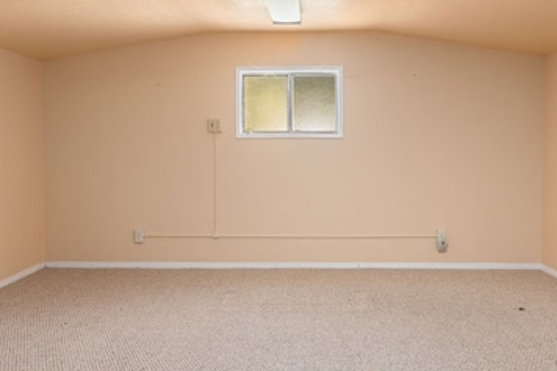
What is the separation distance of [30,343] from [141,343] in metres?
0.67

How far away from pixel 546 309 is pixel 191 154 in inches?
126

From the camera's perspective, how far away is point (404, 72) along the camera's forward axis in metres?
4.11

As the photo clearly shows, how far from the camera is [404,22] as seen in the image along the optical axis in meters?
3.58

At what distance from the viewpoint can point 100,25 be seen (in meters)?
3.38

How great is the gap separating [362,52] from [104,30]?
2.31 m

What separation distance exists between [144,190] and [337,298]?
2.12 meters

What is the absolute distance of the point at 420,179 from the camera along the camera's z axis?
4.18m

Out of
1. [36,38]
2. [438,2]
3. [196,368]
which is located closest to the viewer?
[196,368]

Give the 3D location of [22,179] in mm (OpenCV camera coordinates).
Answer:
(-2356, -72, 4087)

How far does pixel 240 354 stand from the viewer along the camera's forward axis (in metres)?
2.58

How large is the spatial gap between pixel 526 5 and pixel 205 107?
9.12 ft

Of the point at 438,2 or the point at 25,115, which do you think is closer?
the point at 438,2

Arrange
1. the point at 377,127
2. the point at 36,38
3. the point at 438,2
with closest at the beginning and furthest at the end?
1. the point at 438,2
2. the point at 36,38
3. the point at 377,127

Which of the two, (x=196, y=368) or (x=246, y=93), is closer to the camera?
(x=196, y=368)

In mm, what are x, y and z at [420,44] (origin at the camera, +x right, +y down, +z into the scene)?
(1363, -1362, 4078)

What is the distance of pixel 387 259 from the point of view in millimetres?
4258

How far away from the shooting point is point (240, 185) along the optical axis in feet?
14.0

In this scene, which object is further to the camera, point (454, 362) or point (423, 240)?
point (423, 240)

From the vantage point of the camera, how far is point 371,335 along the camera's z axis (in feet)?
9.21

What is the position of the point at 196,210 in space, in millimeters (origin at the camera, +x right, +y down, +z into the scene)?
(-797, 229, 4307)

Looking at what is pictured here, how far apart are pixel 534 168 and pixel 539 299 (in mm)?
1352

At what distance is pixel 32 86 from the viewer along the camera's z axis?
4161 mm
